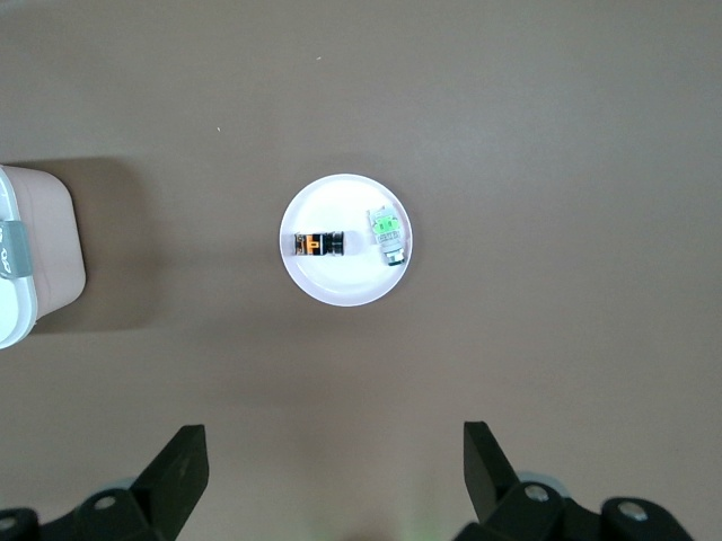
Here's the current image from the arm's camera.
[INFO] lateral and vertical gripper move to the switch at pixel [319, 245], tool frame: left by 0.044 m, up by 0.046 m
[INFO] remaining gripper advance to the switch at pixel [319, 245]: 0.437 m
